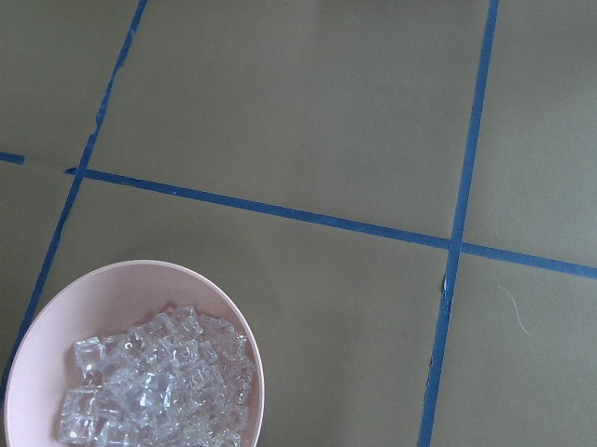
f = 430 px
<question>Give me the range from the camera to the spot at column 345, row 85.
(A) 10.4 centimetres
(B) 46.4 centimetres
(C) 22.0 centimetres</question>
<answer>(B) 46.4 centimetres</answer>
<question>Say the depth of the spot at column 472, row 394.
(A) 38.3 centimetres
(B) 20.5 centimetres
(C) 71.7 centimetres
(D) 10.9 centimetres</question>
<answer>(A) 38.3 centimetres</answer>
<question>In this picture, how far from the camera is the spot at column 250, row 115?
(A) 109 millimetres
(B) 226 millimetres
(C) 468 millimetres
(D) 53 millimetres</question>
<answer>(C) 468 millimetres</answer>
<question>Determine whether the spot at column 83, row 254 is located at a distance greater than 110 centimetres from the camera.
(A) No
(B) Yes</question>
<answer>(A) No</answer>
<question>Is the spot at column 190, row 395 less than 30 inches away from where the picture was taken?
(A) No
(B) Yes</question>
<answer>(B) Yes</answer>
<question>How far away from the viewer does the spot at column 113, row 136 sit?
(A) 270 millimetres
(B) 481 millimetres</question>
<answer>(B) 481 millimetres</answer>
